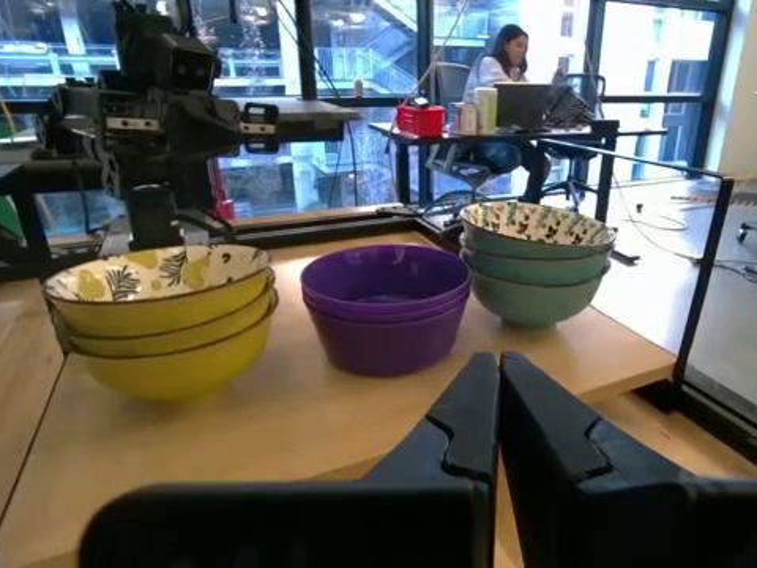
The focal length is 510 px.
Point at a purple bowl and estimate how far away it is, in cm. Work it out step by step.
Location: (374, 349)
Edges: (322, 344), (454, 338)
Apparent size = sqrt((454 - 322)^2 + (344 - 338)^2) = 132 px
Actual size: about 8.8 cm
Depth = focal length * actual size / apparent size = 510 * 8.8 / 132 = 34.0 cm
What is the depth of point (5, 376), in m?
0.411
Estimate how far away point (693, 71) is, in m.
3.964
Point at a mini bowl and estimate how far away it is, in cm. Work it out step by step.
Location: (529, 306)
Edges: (479, 302), (594, 292)
Apparent size = sqrt((594 - 479)^2 + (302 - 292)^2) = 115 px
Actual size: about 8.7 cm
Depth = focal length * actual size / apparent size = 510 * 8.7 / 115 = 38.6 cm
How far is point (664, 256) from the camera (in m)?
3.056
